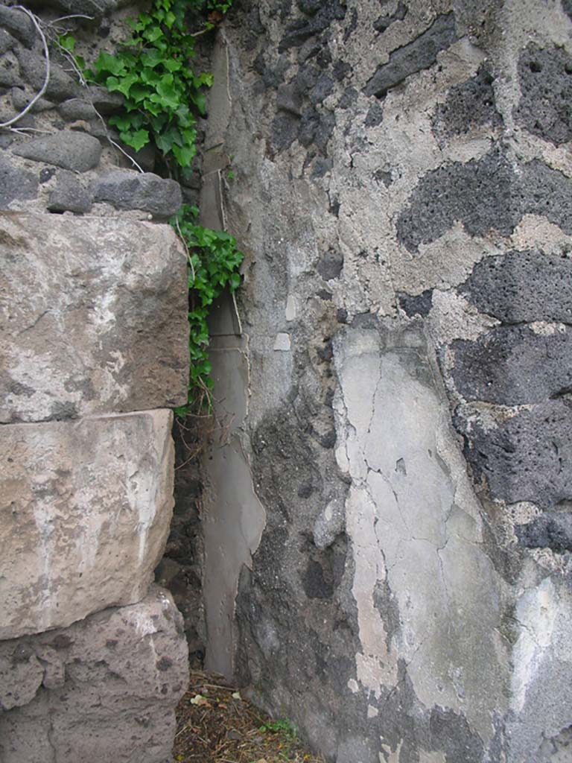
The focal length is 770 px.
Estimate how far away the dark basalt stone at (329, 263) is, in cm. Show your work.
Edge pixels: (329, 249), (329, 280)
Actual size ≈ 9.4 cm
Size in pixels = 280 - 249 = 31 px
Distance from the camera = focal length × actual size / size in pixels = 770 × 9.4 / 31 = 233.5 cm
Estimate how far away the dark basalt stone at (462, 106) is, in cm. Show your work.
Edge pixels: (432, 129), (499, 113)
Actual size ≈ 18.1 cm
Size in pixels = √((499 - 432)² + (129 - 113)²) = 69 px
Distance from the camera = focal length × actual size / size in pixels = 770 × 18.1 / 69 = 202.0 cm
